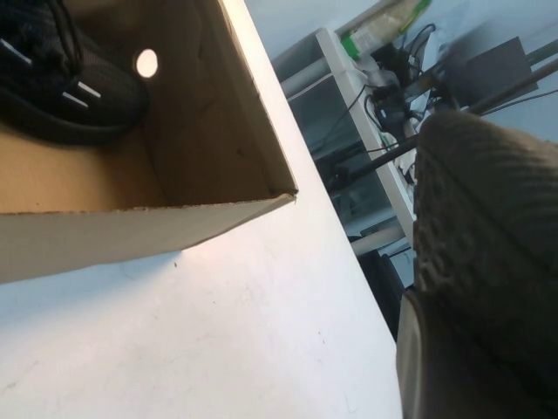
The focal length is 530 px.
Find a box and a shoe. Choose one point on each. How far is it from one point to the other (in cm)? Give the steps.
Box: at (202, 168), depth ≈ 44.9 cm
Shoe: at (66, 93), depth ≈ 33.5 cm
Gap in the image plane ≈ 7.7 cm
Depth gap = 44.9 − 33.5 = 11.4 cm
Total distance = √(gap in the image plane² + depth gap²) = √(7.7² + 11.4²) = 13.8 cm
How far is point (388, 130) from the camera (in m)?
1.31
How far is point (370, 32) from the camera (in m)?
1.36
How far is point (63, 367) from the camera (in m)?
0.33
